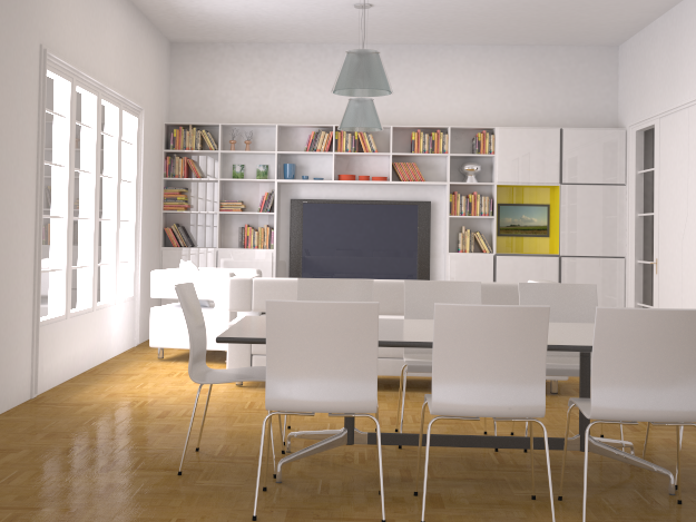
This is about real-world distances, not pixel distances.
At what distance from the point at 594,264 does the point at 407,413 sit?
5.34m

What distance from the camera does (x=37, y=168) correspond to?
693 centimetres

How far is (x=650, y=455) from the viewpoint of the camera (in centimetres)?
566

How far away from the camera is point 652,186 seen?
1119cm

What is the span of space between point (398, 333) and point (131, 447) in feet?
5.58

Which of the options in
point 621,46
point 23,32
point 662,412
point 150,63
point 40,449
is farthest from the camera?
point 621,46

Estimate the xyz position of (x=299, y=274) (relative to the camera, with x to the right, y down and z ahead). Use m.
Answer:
(-0.58, 0.16, 11.69)

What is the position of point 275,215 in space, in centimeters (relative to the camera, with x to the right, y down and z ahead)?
(-85, -53, 1147)

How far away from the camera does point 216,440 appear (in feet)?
18.9

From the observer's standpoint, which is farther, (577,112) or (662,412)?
(577,112)

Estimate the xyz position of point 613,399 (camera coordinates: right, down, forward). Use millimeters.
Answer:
(1095, 568, 4181)

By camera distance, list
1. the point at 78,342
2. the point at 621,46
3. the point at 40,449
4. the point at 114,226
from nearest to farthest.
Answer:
1. the point at 40,449
2. the point at 78,342
3. the point at 114,226
4. the point at 621,46

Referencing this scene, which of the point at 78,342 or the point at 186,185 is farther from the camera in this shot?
the point at 186,185

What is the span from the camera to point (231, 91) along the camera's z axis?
1180 cm

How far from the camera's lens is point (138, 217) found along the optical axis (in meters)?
10.2

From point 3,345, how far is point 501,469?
10.8 ft

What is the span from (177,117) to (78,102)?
377 centimetres

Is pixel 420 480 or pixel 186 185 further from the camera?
pixel 186 185

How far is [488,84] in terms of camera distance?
11.8m

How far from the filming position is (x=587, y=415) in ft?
14.0

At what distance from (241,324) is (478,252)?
6902mm

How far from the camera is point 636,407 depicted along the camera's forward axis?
13.7 ft

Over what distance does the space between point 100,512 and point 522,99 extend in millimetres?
8705
